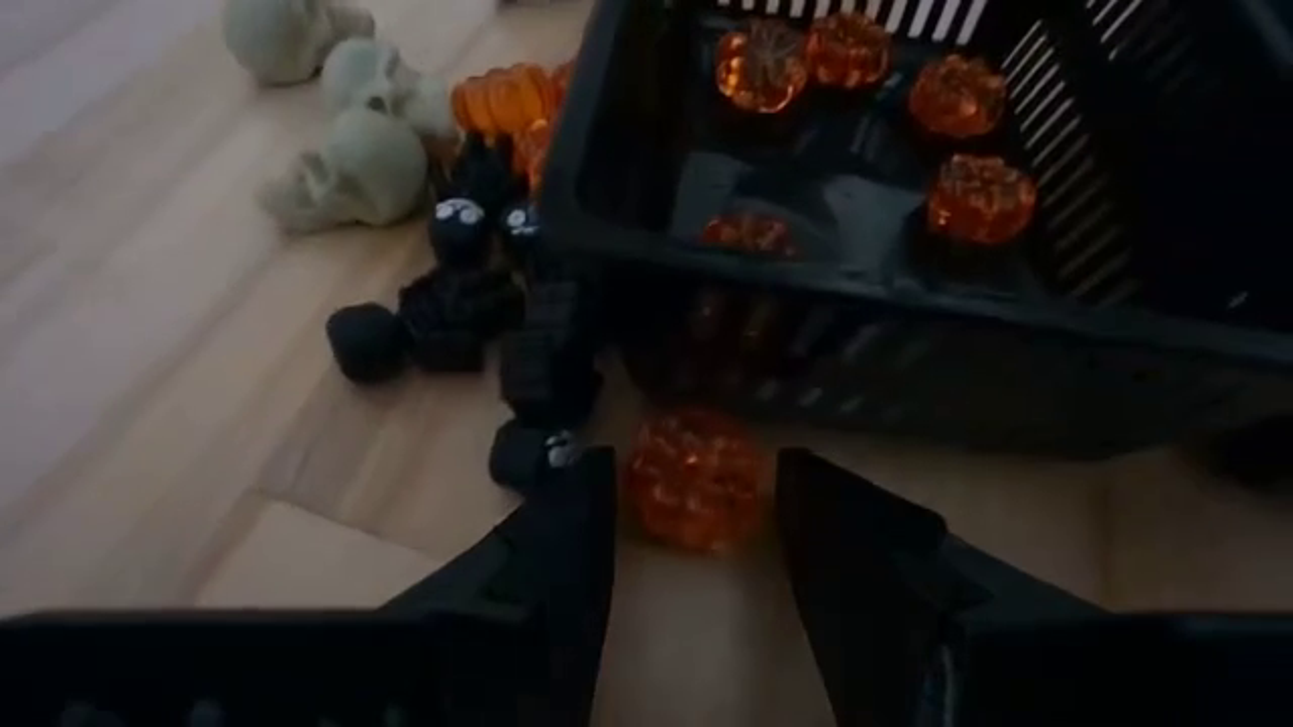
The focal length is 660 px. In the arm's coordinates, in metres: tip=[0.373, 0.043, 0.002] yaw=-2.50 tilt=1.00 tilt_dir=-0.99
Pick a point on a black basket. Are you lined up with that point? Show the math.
Black basket: pixel (889, 344)
Spot straight below the gripper: (711, 483)
Error right in the picture ≈ 0.019 m
Error up in the picture ≈ 0.006 m
Picture right, in the arm's axes = (cos(yaw), sin(yaw)) = (cos(-2.50), sin(-2.50)) = (-0.801, -0.598)
Picture up, in the arm's axes = (-sin(yaw), cos(yaw)) = (0.598, -0.801)
Move = error right × picture right + error up × picture up = 0.019 × (-0.801, -0.598) + 0.006 × (0.598, -0.801) = (-0.012, -0.016) m
Goal = tip + move = (0.373, 0.043) + (-0.012, -0.016) = (0.361, 0.027) m
Length of the move = √((-0.012)² + (-0.016)²) = 0.02000 m
Lined up (within 0.02 m)? 0.02000 ≥ 0.02, so no
